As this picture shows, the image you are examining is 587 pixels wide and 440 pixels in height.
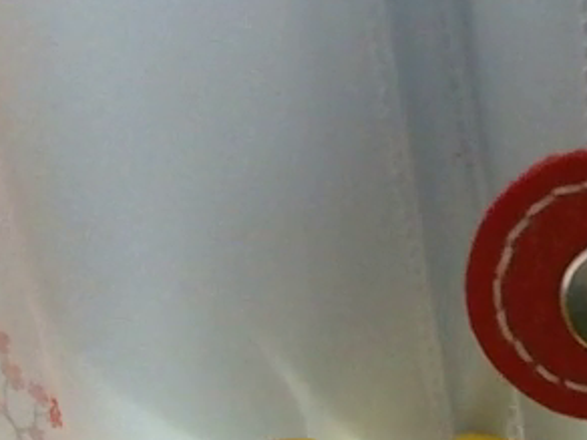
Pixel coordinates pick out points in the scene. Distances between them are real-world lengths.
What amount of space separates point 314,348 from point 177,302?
0.018 m

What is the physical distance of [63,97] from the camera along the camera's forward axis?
94 mm

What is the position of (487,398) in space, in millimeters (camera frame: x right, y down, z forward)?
(22, 20, 86)

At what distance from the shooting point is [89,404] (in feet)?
0.359

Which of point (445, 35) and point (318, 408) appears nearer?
point (445, 35)

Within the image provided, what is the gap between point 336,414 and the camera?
94mm

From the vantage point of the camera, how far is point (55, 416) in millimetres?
124

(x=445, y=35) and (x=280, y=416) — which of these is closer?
(x=445, y=35)

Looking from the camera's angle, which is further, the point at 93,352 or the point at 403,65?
the point at 93,352

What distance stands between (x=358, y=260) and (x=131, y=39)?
0.035 m

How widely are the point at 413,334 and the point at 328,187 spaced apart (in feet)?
0.062

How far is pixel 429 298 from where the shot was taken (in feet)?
0.278

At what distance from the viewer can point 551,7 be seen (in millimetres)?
68

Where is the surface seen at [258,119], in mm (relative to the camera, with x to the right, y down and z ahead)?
(-4, -11, 85)

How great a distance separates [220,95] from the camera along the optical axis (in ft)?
0.281

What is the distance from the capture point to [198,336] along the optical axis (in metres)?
0.098

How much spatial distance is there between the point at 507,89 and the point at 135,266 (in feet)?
0.163

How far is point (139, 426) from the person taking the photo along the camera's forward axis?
10.6 cm

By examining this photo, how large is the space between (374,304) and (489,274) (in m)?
0.028

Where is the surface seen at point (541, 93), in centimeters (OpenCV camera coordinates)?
(2.3, -1.2, 7.2)

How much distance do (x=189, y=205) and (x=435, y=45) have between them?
3.4 cm
